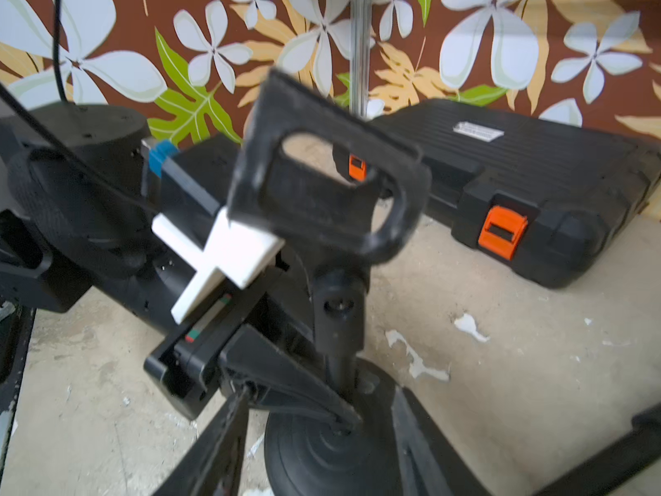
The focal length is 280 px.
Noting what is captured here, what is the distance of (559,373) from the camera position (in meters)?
0.240

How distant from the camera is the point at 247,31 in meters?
0.569

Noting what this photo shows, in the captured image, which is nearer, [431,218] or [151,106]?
[431,218]

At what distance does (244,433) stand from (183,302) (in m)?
0.068

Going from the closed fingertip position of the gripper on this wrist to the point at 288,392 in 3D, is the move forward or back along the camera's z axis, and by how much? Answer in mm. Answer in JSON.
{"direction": "forward", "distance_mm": 46}

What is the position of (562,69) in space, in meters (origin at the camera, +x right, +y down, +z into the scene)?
(0.350, -0.252, 0.437)

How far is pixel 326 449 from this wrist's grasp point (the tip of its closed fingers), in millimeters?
122

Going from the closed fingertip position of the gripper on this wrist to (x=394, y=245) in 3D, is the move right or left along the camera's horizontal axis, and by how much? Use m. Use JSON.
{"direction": "right", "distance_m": 0.019}

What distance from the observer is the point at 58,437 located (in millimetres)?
212

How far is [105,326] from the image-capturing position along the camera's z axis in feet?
0.948

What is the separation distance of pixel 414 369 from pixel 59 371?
0.331 metres

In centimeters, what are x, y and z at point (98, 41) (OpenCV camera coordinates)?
(-39.0, -32.3, 44.9)

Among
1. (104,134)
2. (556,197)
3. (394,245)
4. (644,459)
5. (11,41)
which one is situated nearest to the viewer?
(394,245)

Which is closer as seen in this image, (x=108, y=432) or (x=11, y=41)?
(x=108, y=432)

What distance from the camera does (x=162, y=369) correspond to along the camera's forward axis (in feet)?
0.413

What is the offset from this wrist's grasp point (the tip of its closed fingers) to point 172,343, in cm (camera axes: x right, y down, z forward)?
(-7.4, -0.7, 3.8)

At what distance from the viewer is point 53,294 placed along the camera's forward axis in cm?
17.3

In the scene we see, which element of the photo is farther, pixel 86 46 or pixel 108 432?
pixel 86 46

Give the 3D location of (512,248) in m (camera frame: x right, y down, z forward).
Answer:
(0.192, 0.001, 0.303)

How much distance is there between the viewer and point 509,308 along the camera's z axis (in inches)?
11.34

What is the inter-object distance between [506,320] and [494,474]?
0.131m

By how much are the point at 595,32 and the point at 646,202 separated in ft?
0.738

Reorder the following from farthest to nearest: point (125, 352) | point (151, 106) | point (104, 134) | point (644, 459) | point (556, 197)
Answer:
point (151, 106) > point (556, 197) > point (125, 352) > point (644, 459) > point (104, 134)

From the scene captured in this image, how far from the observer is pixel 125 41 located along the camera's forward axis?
1.535 feet

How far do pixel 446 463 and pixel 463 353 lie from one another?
21.6 cm

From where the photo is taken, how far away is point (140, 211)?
153 mm

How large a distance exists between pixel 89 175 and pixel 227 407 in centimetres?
12.2
